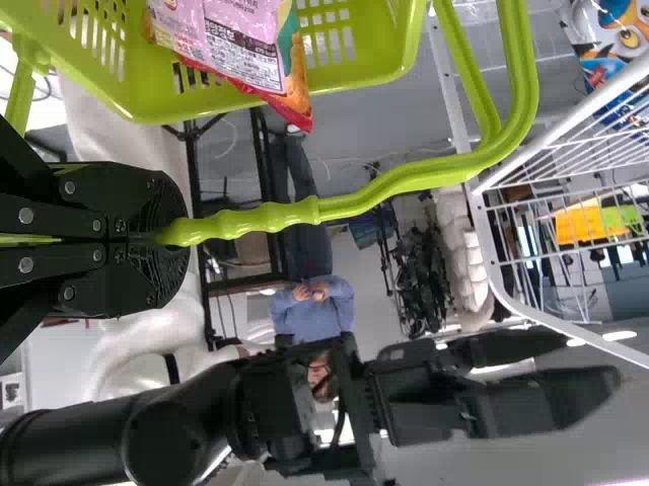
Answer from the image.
- how far away is the pink-and-red bag located at (242, 52) from the camera in this shot
a) 52.9 cm
b) 13.2 cm
c) 6.6 cm
d) 26.4 cm
- d
- Guess how far point (448, 165) is from the lens.
a) 19.2 cm
b) 35.5 cm
- a
- More than 10 cm between the camera and point (246, 224)?
a) Yes
b) No
- a
- Give me the depth of point (287, 151).
a) 115.0 cm
b) 221.4 cm
- b
- I'm trying to tell which is farther from the camera, point (423, 176) or point (239, 410).
a) point (239, 410)
b) point (423, 176)
- a
- Taking depth into account, what's the distance between point (229, 17) and the pink-and-red bag located at (242, 52) in cm?
- 2.2 cm
- Is it more than 40 cm from the camera to point (229, 17)?
a) No
b) Yes
- a
- Next, the distance between point (239, 410) and point (423, 176).
a) 41.2 cm
b) 22.0 cm
- b
